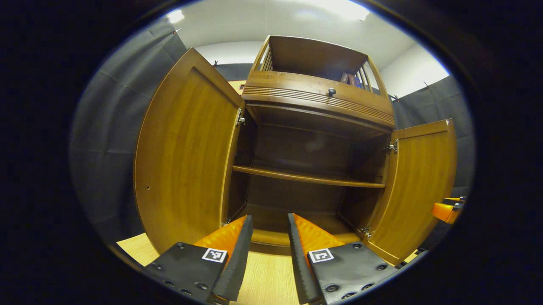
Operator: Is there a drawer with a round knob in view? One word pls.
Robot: Yes
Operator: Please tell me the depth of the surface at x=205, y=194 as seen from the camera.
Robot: 27 cm or so.
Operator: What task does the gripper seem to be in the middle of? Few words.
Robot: opening or closing cabinet doors
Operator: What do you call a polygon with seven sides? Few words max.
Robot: a heptagon
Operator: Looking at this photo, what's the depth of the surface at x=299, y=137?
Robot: It's roughly 69 cm from the lens.
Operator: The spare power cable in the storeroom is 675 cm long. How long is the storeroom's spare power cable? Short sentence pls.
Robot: The spare power cable is 675 cm long.
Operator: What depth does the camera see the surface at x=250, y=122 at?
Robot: It's 52 cm away.
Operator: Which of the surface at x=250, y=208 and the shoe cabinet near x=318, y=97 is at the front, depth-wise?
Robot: The shoe cabinet near x=318, y=97 is in front.
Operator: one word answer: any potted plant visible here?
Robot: No
